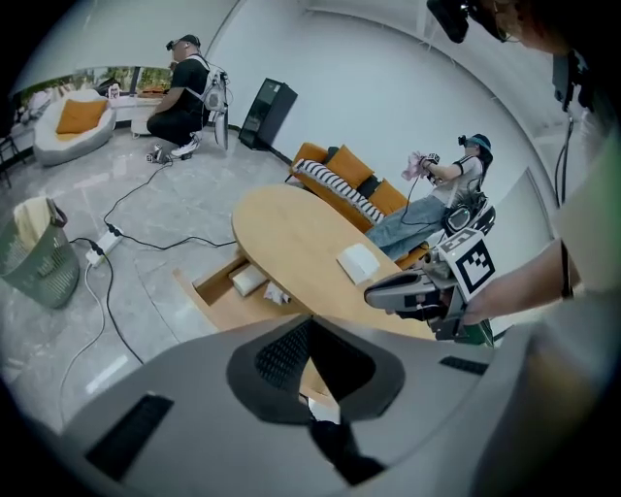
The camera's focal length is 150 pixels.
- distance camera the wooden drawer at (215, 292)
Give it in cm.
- 28.9 centimetres
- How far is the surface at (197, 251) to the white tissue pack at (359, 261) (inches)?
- 28.9 inches
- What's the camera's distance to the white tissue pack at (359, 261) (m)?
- 0.380 metres
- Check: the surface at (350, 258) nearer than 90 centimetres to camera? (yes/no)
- yes
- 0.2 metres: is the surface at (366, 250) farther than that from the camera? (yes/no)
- yes
